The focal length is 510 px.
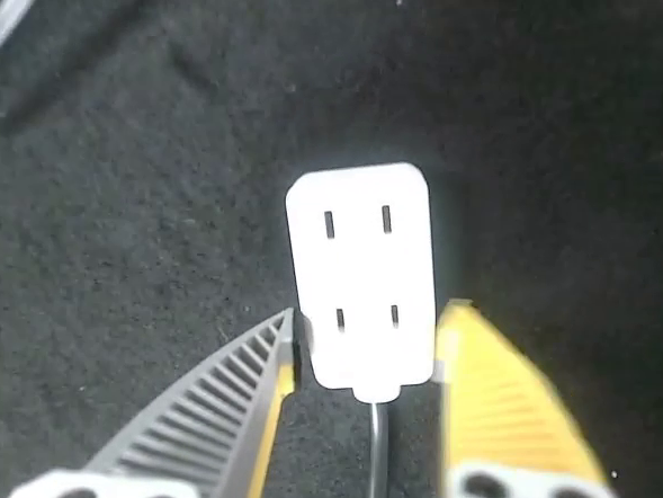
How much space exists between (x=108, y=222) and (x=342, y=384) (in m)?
0.074

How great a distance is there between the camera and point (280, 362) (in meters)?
0.111

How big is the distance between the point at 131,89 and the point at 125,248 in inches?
1.60

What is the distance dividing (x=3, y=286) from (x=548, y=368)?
0.486 feet

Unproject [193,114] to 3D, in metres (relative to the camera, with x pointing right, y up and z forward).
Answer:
(-0.034, 0.033, 0.125)

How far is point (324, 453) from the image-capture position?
146 mm

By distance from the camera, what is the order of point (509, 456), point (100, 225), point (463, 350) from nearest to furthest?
point (509, 456), point (463, 350), point (100, 225)

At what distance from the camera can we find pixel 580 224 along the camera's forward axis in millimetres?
124

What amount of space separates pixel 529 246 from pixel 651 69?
0.047m

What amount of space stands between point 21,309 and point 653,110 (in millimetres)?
168

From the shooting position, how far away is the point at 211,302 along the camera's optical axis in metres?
0.137

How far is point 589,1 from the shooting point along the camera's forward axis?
11.3 cm

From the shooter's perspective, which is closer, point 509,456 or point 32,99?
point 509,456

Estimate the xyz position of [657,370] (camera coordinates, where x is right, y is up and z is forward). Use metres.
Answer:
(0.083, -0.031, 0.132)

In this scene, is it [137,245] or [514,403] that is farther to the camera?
[137,245]

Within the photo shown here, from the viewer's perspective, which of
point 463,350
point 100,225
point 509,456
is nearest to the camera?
point 509,456

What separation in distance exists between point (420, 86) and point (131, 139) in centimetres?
7.2

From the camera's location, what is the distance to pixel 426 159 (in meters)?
0.123

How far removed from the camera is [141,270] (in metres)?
0.136

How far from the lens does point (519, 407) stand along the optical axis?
0.094 metres

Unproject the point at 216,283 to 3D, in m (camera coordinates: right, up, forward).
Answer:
(-0.031, -0.009, 0.136)

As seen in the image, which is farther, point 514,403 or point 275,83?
point 275,83

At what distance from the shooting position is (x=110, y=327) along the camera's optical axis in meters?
0.141
